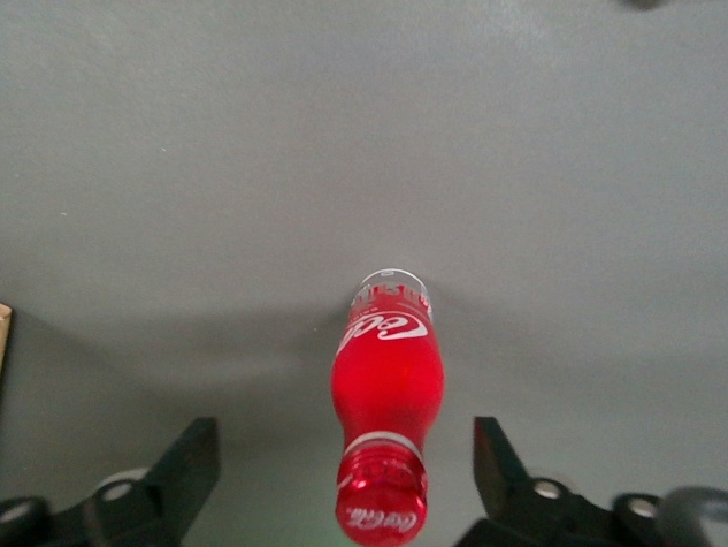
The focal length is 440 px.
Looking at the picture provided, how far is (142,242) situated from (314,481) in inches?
8.58

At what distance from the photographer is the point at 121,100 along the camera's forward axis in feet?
0.909

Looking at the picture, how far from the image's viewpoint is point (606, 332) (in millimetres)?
305

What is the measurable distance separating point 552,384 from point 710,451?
0.439 feet

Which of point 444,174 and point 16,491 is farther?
point 16,491

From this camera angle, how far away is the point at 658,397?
12.40 inches

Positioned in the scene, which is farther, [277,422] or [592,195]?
[277,422]

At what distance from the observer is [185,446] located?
0.120 m

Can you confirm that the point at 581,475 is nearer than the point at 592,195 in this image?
No

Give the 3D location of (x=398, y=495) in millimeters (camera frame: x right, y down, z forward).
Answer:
(9, 57, 114)

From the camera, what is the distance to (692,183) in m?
0.278

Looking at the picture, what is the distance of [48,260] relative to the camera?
305 mm

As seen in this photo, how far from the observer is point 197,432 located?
0.128m

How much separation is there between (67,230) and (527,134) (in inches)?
12.17

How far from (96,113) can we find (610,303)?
359 millimetres

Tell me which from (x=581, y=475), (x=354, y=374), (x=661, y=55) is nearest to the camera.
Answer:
(x=354, y=374)

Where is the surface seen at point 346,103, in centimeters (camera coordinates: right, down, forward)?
(-1.1, -10.5, 27.3)

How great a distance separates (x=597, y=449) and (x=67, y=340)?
398mm

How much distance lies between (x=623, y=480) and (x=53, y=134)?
0.470m

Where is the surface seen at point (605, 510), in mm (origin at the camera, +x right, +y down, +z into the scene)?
(53, 52, 96)

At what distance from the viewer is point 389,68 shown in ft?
0.877

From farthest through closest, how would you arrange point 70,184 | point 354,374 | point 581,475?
1. point 581,475
2. point 70,184
3. point 354,374

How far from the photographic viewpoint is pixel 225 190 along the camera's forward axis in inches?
11.40
